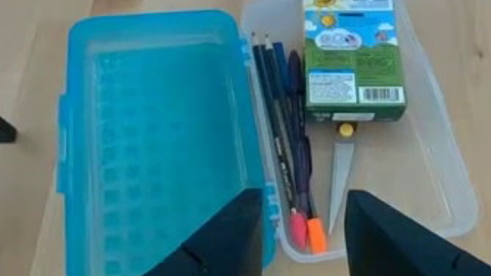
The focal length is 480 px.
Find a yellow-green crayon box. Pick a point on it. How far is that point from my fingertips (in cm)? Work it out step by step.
Where the fingertips would meet: at (306, 215), depth ~ 11.0 cm
Yellow-green crayon box: at (351, 34), depth ~ 36.4 cm
Forward = object depth - fingertip depth = 36.4 - 11.0 = 25.4 cm
Right of the fingertips ~ 5.8 cm
Down from the fingertips ~ -9.4 cm
Distance = sqrt(forward**2 + right**2 + down**2) = sqrt(25.4**2 + 5.8**2 + (-9.4)**2) = 27.7 cm
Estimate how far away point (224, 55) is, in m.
0.406
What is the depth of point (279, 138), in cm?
36.2
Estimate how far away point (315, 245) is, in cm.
33.2
